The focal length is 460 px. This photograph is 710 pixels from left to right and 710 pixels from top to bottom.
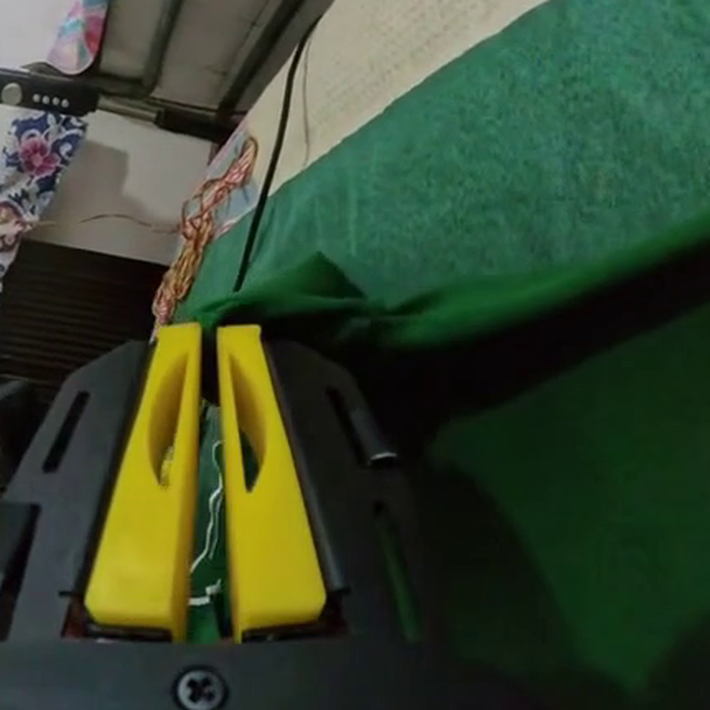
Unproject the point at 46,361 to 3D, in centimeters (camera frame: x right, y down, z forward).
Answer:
(-92.0, 2.6, 119.0)

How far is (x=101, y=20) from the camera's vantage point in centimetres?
96.7

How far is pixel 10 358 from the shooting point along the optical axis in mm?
1129

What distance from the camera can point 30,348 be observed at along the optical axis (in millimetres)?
1161

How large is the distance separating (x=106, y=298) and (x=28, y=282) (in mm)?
252

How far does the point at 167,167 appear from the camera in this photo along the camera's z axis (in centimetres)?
146.6

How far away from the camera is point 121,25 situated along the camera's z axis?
3.286ft

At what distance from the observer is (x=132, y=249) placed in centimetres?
135.4

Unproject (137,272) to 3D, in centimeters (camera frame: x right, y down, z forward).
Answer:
(-67.3, -26.2, 133.0)

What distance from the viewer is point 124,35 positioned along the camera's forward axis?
103.8cm

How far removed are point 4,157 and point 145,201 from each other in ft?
1.682

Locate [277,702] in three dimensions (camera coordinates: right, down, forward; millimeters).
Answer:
(-6, 40, 46)

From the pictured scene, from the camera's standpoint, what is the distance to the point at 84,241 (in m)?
1.272

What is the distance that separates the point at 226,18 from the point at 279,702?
1.374 m

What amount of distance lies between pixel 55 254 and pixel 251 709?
149.6 cm

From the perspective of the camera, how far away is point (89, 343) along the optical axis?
1.256 meters
